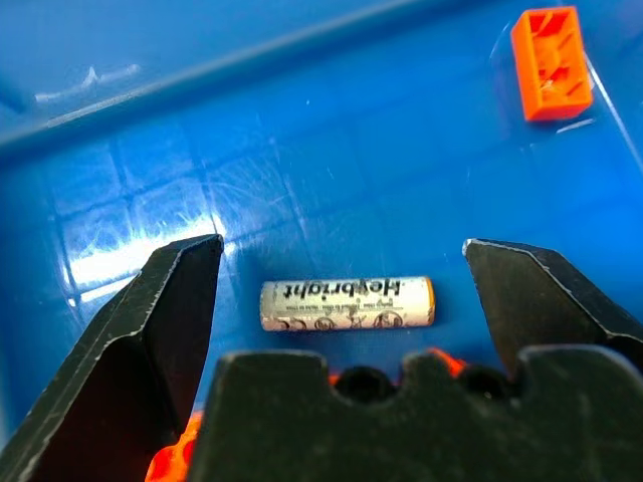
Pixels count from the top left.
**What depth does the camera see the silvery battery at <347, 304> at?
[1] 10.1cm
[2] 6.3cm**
1

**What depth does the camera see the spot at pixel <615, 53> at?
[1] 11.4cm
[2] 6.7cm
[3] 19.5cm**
1

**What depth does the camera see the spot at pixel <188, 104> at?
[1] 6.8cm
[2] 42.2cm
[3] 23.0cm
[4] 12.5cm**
4

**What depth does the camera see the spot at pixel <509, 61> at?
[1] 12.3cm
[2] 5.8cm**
1

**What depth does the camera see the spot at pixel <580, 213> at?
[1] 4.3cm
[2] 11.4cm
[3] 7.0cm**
2

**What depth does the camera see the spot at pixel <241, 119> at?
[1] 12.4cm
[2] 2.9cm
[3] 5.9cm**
1

